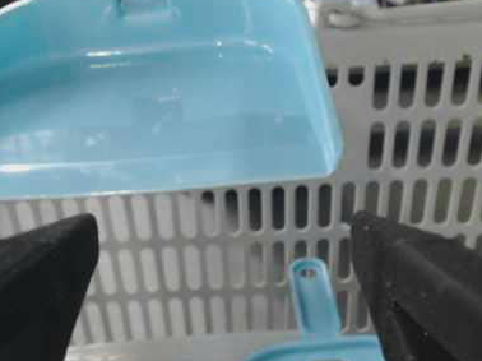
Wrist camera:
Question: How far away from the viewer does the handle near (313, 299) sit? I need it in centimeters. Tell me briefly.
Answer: The estimated depth of the handle near (313, 299) from the camera is 50.2 centimeters.

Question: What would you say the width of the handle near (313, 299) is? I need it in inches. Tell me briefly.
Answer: The span of the handle near (313, 299) from edge to edge is 1.0 inches.

